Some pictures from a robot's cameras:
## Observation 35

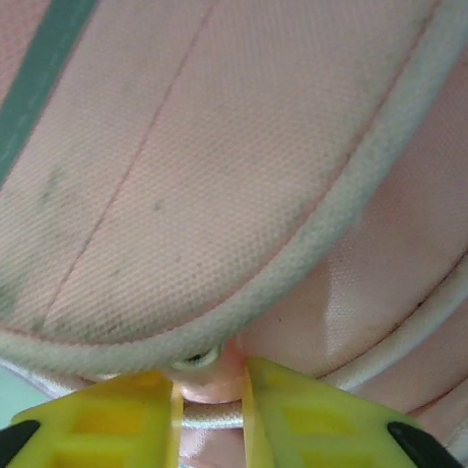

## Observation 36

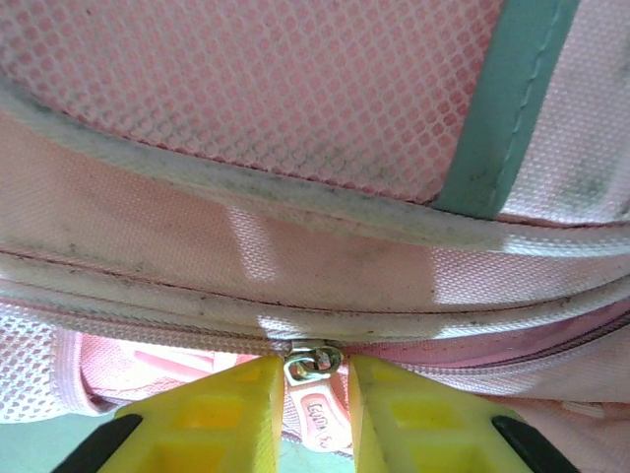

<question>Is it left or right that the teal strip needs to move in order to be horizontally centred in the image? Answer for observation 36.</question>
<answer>left</answer>
